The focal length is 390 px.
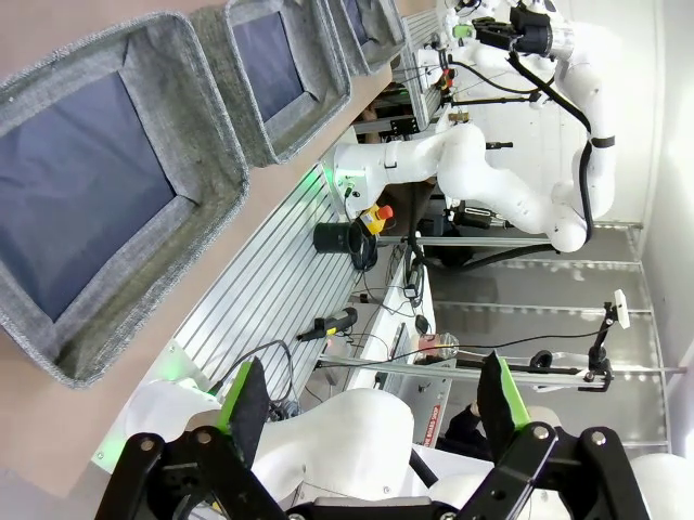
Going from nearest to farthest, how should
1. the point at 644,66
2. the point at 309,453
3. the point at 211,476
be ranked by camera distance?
the point at 211,476 → the point at 309,453 → the point at 644,66

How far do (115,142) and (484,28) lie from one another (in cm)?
60.0

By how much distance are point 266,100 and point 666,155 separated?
3.704 m

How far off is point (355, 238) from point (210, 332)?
0.463m

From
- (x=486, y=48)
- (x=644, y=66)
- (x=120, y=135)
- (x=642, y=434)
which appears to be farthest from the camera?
(x=644, y=66)

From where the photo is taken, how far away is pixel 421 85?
1844 mm

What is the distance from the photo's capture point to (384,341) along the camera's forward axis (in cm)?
115.0

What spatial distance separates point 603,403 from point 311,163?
262.9cm

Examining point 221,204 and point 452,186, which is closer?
point 221,204

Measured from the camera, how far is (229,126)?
37.5 cm

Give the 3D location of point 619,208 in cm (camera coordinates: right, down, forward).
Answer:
(274.1, -59.0, 336.2)

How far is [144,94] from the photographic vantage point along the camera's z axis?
13.80 inches

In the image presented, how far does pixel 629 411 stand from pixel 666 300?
102.7 cm

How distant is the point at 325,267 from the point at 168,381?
0.560m

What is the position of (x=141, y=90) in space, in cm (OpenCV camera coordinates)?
(-22.3, -18.5, 34.5)

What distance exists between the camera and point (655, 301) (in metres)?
2.671

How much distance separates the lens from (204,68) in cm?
33.2

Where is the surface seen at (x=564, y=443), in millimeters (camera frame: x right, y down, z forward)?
(59, 49, 90)

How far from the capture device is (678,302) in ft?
7.416

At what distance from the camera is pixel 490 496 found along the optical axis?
0.233ft

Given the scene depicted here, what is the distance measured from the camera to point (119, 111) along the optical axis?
1.080 feet

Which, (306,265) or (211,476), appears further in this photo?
(306,265)

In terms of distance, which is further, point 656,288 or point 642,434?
point 656,288
